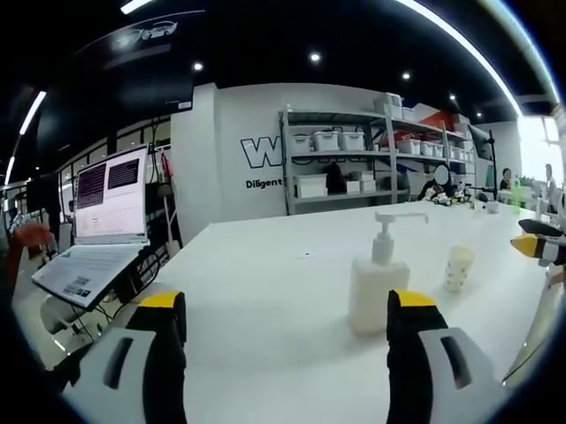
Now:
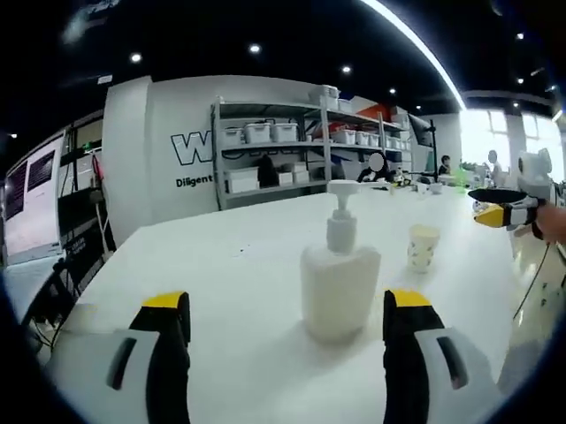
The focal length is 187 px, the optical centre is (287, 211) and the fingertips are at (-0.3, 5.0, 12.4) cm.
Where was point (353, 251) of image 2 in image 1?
[389, 265]
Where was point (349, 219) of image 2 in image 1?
[389, 240]
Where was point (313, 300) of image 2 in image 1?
[356, 298]
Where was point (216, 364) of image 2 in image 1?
[266, 340]
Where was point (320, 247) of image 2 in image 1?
[365, 258]
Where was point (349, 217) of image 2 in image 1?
[389, 239]
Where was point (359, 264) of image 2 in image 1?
[393, 275]
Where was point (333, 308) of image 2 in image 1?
[370, 306]
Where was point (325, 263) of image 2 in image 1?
[368, 271]
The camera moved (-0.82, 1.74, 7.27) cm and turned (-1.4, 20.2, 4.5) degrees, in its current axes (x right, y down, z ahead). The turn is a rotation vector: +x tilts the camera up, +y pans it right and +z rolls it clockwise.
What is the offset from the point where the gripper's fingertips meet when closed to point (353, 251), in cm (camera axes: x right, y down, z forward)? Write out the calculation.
Match in image 1: (389, 265)
Lens distortion: too large to triangulate
Estimated depth ≈ 17.7 cm
Right of the camera ≈ 6.6 cm
Down from the camera ≈ 4.1 cm
Offset = (right, down, depth) − fingertips = (6.6, 4.1, 17.7) − (-0.3, 5.0, 12.4) = (6.9, -0.9, 5.3) cm
Is that point where the fingertips would close? no
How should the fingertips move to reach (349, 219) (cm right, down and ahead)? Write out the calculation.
Match in image 1: (389, 240)
Lens distortion: too large to triangulate
Estimated depth ≈ 17.6 cm
Right of the camera ≈ 6.1 cm
Down from the camera ≈ 0.8 cm
Offset = (right, down, depth) − fingertips = (6.1, 0.8, 17.6) − (-0.3, 5.0, 12.4) = (6.4, -4.2, 5.2) cm
Is that point where the fingertips would close? no
